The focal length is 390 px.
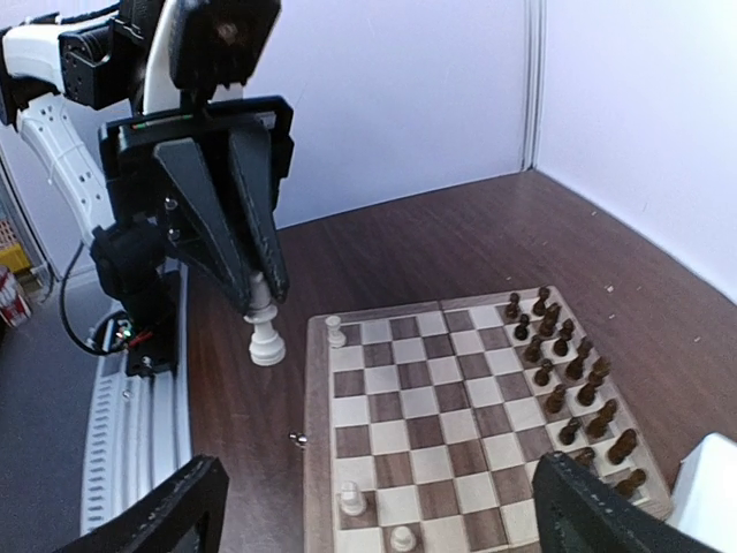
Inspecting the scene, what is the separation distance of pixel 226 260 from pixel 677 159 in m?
0.65

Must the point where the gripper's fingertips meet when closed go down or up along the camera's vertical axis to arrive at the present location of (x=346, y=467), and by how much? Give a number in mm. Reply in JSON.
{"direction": "down", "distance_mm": 98}

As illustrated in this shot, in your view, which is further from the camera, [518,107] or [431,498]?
[518,107]

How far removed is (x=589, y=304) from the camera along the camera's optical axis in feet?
1.43

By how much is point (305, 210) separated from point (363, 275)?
0.770 feet

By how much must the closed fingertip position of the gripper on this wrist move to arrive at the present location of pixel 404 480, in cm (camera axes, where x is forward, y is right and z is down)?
(17.6, 2.2, 10.3)

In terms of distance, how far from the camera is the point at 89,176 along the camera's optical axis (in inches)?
13.91

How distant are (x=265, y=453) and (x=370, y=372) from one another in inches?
4.86

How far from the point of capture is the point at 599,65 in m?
0.55

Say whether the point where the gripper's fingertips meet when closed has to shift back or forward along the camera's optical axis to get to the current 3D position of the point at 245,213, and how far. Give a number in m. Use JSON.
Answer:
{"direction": "forward", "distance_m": 0.065}

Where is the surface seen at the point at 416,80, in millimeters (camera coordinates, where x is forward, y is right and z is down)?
(636, 75, -343)

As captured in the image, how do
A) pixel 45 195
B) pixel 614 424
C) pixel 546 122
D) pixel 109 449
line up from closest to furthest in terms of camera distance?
pixel 614 424 < pixel 109 449 < pixel 45 195 < pixel 546 122

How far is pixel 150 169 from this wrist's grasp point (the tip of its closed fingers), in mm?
157

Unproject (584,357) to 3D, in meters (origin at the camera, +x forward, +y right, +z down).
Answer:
(0.309, 0.187, 0.075)

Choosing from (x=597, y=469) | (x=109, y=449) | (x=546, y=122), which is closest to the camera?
(x=597, y=469)

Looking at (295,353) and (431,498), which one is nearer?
(431,498)

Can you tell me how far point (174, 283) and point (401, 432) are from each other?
40.4cm

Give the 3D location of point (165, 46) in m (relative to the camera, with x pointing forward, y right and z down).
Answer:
(0.128, -0.087, -0.095)

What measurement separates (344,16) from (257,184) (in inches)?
20.76

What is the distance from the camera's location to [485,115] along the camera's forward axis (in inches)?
28.43

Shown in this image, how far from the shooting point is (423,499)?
0.25 metres

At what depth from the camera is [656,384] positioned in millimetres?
327

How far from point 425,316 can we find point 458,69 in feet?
1.64

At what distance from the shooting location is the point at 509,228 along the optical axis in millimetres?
587

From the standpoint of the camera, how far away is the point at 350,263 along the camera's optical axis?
21.35 inches

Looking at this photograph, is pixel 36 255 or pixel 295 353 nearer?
pixel 295 353

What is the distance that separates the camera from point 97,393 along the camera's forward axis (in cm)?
36.8
